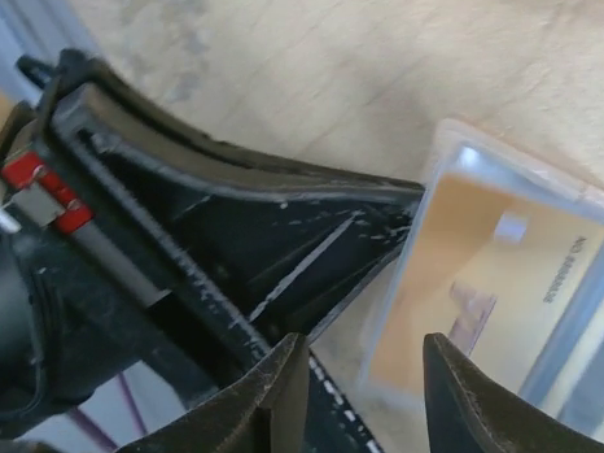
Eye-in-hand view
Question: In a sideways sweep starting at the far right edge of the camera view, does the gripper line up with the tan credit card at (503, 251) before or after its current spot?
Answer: before

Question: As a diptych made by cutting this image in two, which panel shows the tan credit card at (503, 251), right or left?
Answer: right

